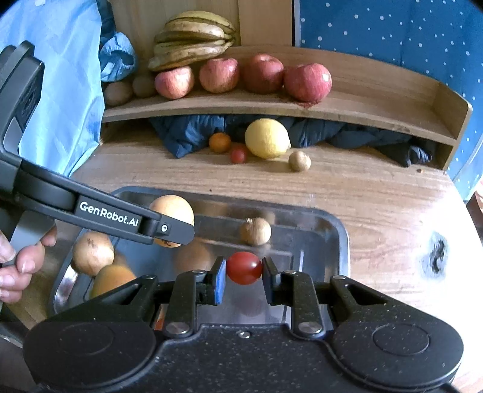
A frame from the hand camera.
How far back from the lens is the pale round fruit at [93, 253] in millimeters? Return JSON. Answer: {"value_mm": 186}
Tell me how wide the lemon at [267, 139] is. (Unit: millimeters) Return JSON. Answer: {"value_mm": 60}
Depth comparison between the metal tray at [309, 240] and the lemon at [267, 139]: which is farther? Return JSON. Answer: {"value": "lemon"}
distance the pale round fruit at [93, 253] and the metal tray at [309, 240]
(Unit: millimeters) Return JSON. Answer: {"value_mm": 222}
